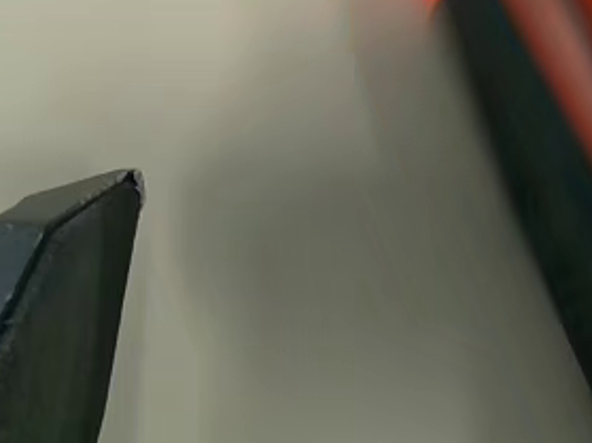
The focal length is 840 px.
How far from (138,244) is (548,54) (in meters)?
0.056

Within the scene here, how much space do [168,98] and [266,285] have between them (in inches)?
1.08

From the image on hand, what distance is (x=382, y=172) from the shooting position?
0.110 meters

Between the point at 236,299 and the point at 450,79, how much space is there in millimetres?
42

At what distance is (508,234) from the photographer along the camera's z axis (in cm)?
11.1

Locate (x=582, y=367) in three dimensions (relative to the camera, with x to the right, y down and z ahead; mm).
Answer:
(34, 17, 99)

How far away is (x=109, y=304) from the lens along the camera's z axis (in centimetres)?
9.0

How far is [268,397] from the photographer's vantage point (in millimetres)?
102

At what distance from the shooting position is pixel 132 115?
10.9 cm

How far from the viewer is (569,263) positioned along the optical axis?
0.326ft

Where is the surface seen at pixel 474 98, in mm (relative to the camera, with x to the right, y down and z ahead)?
(23, -16, 105)

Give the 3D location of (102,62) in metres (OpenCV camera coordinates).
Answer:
(-0.025, -0.021, 0.109)

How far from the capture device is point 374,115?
11.2 cm

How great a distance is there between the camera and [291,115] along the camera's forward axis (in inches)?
4.36

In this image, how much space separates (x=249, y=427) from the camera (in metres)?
0.101

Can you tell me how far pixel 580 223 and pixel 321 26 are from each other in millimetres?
43

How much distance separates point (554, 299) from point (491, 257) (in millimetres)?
11
